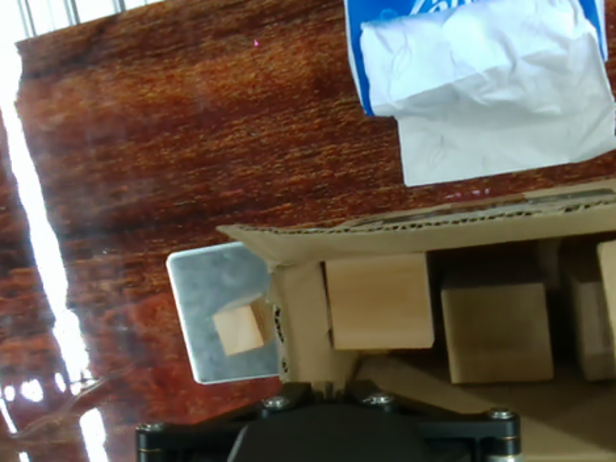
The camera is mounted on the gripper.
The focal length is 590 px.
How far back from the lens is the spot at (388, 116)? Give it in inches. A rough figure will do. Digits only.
15

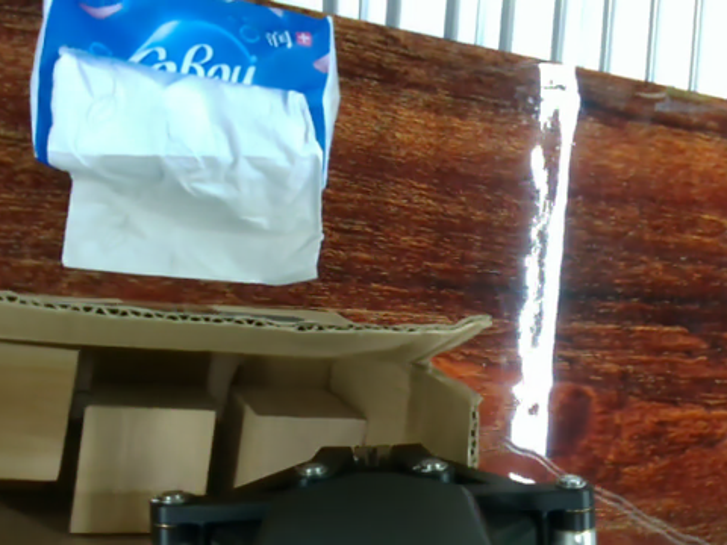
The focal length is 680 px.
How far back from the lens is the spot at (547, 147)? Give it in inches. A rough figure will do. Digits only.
19

